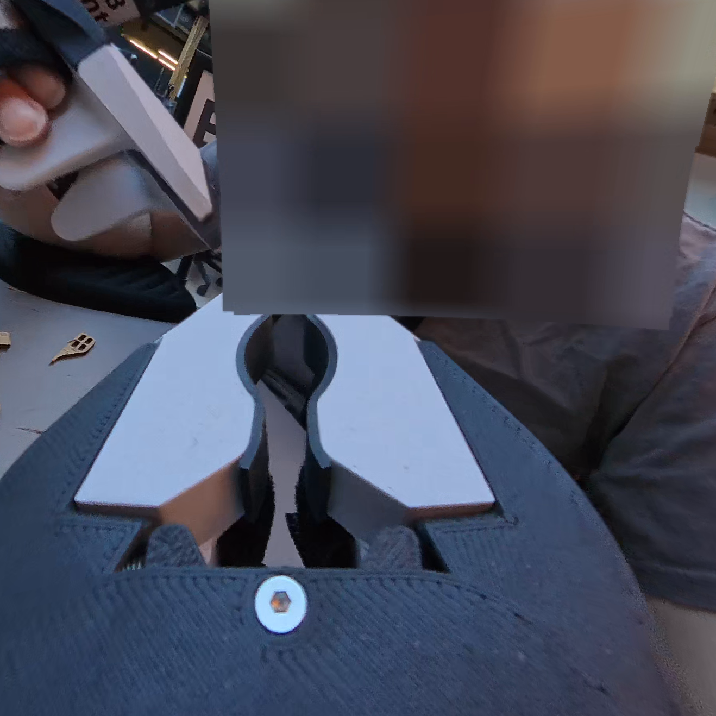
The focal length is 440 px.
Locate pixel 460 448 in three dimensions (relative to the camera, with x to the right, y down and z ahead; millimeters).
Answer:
(16, 14, 78)

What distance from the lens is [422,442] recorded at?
79 millimetres

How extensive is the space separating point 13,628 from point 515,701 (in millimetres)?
56

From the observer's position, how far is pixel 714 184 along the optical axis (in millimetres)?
4772

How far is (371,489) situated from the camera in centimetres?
7.0

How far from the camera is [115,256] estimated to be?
387 millimetres

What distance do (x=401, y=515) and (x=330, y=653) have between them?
2.2 cm

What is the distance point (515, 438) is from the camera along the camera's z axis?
0.08 meters

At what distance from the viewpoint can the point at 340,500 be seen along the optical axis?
0.246 ft

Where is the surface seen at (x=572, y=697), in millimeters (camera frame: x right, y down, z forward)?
(20, 33, 52)

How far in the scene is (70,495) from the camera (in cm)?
6.3

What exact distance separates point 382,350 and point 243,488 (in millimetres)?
40

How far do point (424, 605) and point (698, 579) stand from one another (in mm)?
292

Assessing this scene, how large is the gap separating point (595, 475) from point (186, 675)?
335 mm

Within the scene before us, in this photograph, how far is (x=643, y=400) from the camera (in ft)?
1.04

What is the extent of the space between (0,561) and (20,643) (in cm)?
1.5

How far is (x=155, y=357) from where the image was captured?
8.7 cm

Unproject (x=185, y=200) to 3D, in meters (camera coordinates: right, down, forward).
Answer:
(-0.055, -0.050, 0.126)
